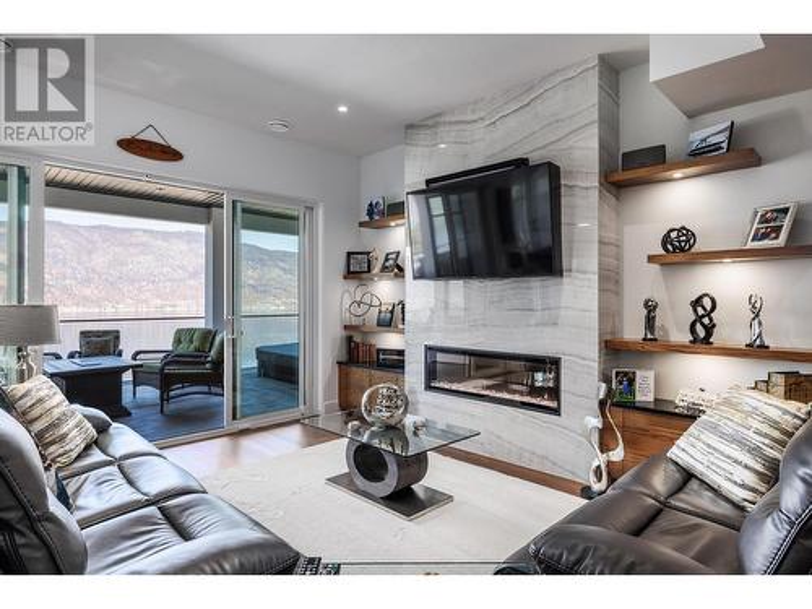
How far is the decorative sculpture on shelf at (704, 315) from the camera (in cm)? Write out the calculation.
Endpoints: (703, 292), (703, 344)
True size: about 32.7 cm
Size in pixels = 344 - 292 = 52 px
Focal length: about 470 px
Distance from the camera = focal length * true size / size in pixels = 470 * 32.7 / 52 = 295.6 cm
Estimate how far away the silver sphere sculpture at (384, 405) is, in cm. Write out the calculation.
Endpoints: (359, 405), (408, 405)
True size: about 29.7 cm
Size in pixels = 408 - 359 = 49 px
Distance from the camera = focal length * true size / size in pixels = 470 * 29.7 / 49 = 284.9 cm
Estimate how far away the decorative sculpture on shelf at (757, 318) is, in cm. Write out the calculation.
Endpoints: (757, 293), (757, 348)
True size: about 31.9 cm
Size in pixels = 348 - 293 = 55 px
Distance from the camera = focal length * true size / size in pixels = 470 * 31.9 / 55 = 272.6 cm
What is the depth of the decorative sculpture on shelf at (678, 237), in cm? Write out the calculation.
Endpoints: (660, 240), (696, 240)
True size: about 23.3 cm
Size in pixels = 696 - 660 = 36 px
Distance from the camera = focal length * true size / size in pixels = 470 * 23.3 / 36 = 304.2 cm
